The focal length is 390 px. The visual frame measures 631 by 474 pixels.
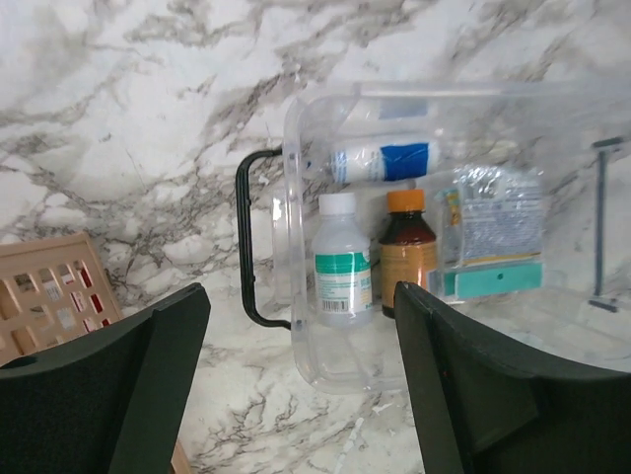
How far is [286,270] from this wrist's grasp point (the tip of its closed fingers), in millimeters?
175

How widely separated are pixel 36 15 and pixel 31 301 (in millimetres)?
224

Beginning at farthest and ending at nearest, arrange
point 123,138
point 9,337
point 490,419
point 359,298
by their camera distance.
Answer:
point 123,138
point 359,298
point 9,337
point 490,419

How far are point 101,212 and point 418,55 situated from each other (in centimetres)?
28.9

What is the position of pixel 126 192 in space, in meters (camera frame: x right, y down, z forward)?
(-0.154, -0.040, 0.307)

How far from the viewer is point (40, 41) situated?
29.3 cm

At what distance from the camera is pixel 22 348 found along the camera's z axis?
0.667 ft

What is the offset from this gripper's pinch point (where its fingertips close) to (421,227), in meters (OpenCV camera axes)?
(0.084, -0.029, 0.141)

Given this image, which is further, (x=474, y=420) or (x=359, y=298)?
(x=359, y=298)

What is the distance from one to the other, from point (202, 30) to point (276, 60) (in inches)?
2.44

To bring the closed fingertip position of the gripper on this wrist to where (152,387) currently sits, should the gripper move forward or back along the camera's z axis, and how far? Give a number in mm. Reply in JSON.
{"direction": "back", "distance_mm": 50}

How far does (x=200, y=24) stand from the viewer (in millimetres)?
302

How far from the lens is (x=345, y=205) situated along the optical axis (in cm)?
28.3

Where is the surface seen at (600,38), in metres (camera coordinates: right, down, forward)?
(0.244, -0.176, 0.331)

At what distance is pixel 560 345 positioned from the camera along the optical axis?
0.352m

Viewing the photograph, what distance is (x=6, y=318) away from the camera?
20.2cm

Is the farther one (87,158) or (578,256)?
(578,256)

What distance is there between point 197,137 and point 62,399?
0.274m

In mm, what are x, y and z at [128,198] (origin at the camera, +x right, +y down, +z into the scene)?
(-153, -35, 308)

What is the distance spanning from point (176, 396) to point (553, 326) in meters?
0.349

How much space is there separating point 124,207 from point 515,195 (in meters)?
0.305

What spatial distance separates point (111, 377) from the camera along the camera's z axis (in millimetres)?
79

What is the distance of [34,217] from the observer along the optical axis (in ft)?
0.993

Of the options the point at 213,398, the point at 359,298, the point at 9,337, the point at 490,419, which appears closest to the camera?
the point at 490,419

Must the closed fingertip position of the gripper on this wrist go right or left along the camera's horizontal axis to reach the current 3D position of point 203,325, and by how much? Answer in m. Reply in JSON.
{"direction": "left", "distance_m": 0.035}

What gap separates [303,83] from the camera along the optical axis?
0.313m

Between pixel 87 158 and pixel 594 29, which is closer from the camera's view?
pixel 87 158
